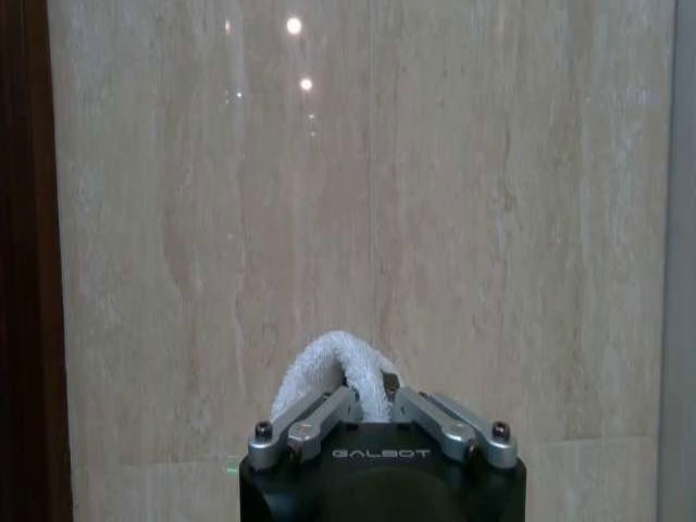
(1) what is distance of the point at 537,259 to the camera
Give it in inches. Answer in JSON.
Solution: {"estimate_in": 11.5}
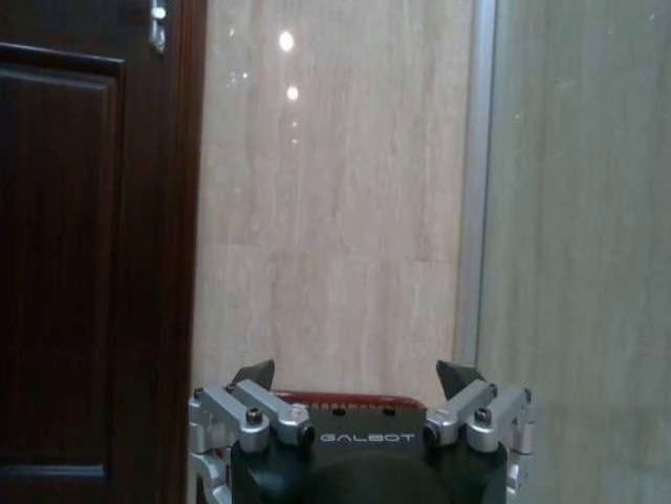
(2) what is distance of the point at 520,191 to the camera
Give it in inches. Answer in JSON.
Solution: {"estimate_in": 27.9}
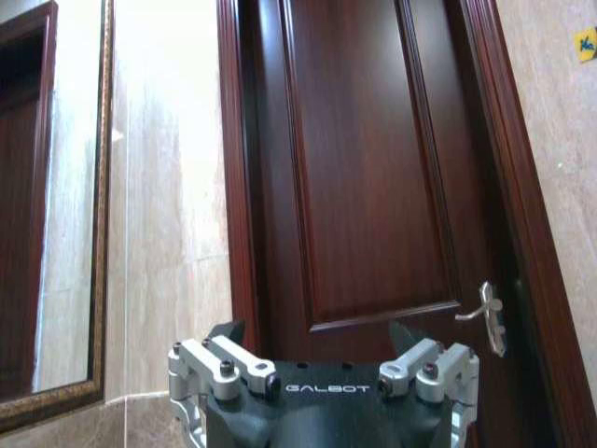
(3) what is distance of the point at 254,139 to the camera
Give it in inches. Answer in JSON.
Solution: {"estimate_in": 41.3}
